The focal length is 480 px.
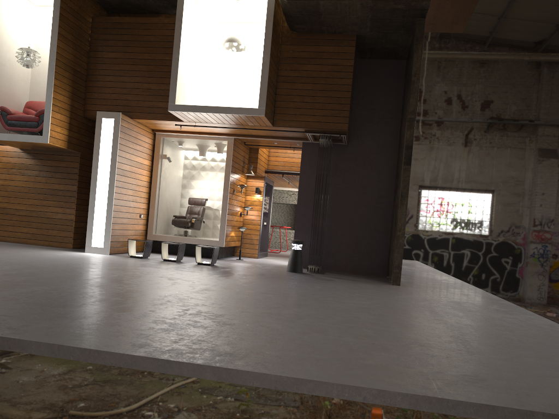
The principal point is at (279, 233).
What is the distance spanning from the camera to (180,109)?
9.72 m

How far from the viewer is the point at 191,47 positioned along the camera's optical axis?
10345 millimetres

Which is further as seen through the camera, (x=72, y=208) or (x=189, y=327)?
(x=72, y=208)

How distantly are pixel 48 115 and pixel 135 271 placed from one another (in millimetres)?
4471

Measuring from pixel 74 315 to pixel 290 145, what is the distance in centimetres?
915

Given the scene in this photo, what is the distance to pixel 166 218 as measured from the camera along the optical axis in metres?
12.9

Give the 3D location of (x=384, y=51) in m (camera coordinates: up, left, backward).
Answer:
(4.10, -2.36, -10.87)

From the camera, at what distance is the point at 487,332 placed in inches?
202

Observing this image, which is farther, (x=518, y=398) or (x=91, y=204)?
(x=91, y=204)

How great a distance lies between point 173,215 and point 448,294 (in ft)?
24.5

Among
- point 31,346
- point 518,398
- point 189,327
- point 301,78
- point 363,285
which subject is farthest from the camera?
point 301,78

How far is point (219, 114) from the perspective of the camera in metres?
9.68

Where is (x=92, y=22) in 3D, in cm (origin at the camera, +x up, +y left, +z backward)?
(483, 428, -1106)

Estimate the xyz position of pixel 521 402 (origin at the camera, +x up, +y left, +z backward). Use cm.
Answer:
(-100, -144, -287)

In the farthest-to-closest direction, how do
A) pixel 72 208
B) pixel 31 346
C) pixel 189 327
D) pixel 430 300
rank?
pixel 72 208 > pixel 430 300 > pixel 189 327 > pixel 31 346

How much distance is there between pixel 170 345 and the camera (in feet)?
11.4

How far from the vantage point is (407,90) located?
32.8 ft

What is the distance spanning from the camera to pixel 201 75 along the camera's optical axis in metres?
11.1

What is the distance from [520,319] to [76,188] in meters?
9.42

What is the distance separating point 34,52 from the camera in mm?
10279

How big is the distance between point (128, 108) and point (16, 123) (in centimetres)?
231

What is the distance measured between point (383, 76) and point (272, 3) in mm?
3322

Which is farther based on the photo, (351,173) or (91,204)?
(351,173)
